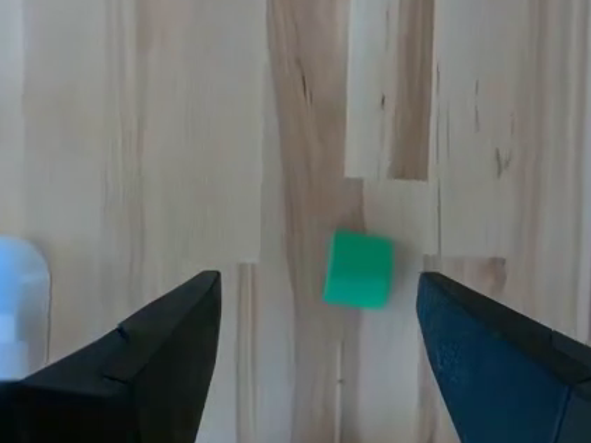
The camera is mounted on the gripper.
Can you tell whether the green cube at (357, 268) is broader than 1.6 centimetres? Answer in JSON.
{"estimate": true}
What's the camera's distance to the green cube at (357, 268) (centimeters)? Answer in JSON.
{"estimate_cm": 23.0}
